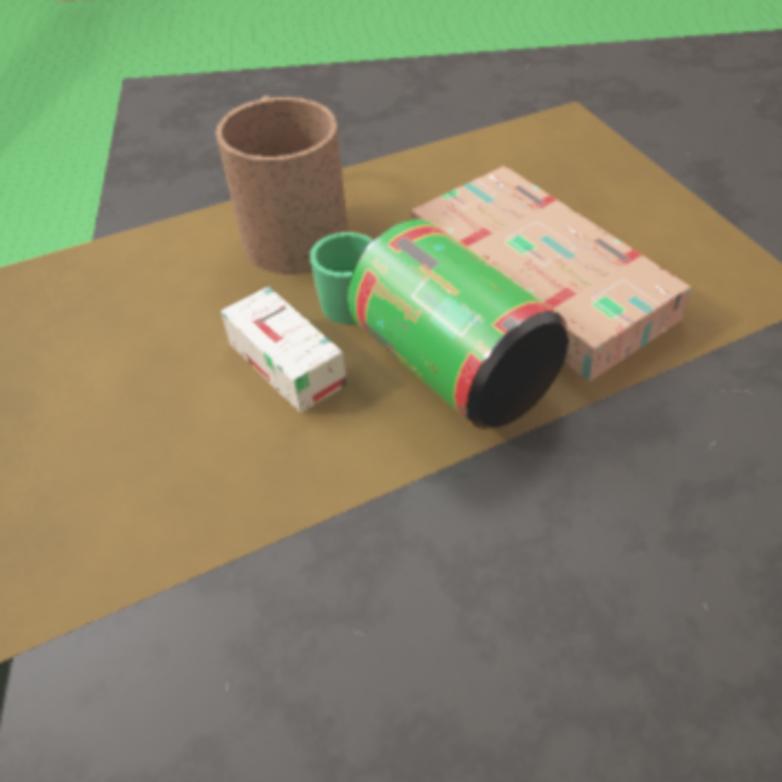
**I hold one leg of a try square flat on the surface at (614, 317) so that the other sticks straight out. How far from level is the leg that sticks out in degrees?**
89

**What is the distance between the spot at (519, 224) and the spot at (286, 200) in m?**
0.147

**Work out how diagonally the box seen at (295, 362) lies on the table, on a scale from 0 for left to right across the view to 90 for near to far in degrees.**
51

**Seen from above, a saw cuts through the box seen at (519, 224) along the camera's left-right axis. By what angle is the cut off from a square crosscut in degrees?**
33

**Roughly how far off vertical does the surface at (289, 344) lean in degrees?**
90

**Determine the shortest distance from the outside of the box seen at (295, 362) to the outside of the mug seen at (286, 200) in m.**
0.044

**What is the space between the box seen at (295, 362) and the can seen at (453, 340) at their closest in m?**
0.020

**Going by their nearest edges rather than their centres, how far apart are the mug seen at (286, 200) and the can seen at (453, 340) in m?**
0.071

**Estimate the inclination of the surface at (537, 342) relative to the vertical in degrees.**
0

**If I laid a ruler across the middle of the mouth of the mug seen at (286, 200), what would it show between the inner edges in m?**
0.066

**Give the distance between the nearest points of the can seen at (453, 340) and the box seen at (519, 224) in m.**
0.015

